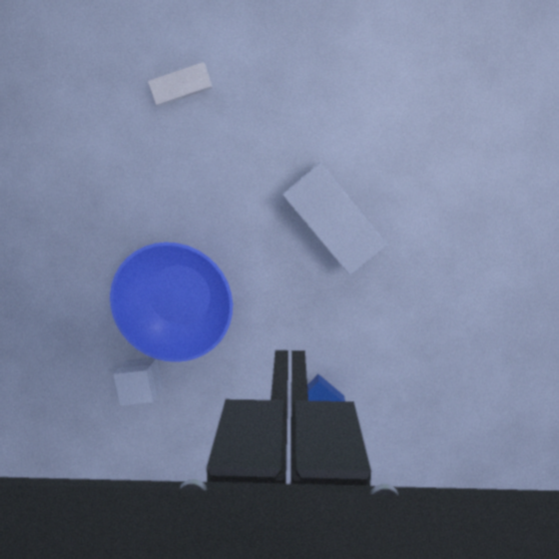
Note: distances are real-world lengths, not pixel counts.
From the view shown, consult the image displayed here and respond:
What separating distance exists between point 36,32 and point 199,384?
1.188ft

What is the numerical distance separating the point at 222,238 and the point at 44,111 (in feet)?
0.654

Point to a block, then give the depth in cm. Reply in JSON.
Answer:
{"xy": [180, 84], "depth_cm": 40.5}

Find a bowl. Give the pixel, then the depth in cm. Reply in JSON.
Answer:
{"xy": [171, 301], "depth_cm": 45.8}

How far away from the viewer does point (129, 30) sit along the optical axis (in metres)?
0.407

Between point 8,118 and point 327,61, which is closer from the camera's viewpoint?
point 327,61

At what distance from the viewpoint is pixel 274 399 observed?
11.6 centimetres

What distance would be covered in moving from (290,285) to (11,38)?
337mm

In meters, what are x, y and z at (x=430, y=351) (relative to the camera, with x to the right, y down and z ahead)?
(0.150, 0.072, 0.460)

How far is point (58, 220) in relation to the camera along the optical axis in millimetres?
450

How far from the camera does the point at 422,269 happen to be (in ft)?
1.448

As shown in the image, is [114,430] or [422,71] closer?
[422,71]

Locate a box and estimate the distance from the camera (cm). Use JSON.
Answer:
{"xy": [334, 219], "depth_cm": 38.8}

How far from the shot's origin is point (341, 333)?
46.1 cm

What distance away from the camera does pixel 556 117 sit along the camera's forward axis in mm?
404

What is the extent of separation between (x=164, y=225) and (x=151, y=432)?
8.88 inches

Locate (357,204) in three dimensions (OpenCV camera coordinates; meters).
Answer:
(0.073, -0.070, 0.431)

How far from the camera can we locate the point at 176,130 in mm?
424

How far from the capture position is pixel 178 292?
1.495 ft

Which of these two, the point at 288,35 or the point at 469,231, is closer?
the point at 288,35
